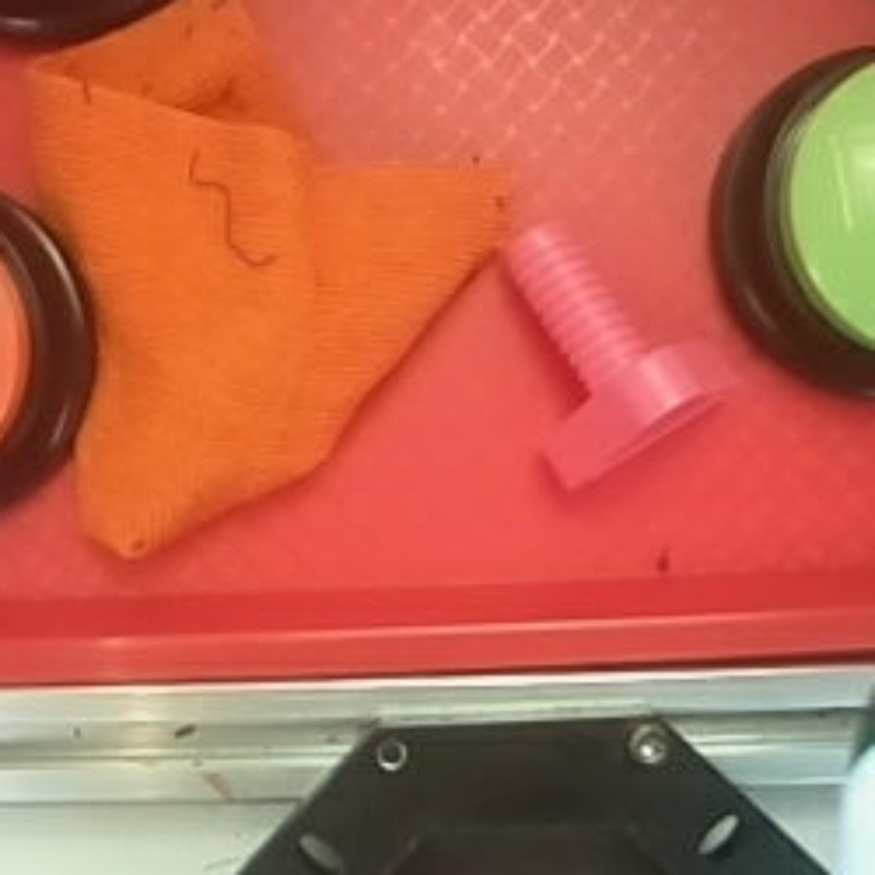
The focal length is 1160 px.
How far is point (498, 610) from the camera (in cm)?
27.9
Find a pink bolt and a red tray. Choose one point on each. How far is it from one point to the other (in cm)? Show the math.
Pink bolt: at (607, 351), depth: about 26.4 cm
Red tray: at (414, 586), depth: about 28.5 cm
Difference in the image plane: about 7.2 cm
Depth difference = 28.5 - 26.4 = 2.1 cm
Distance = sqrt(difference in the image plane^2 + depth difference^2) = sqrt(7.2^2 + 2.1^2) = 7.5 cm
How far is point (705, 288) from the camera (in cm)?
28.7
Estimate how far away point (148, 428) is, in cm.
26.0
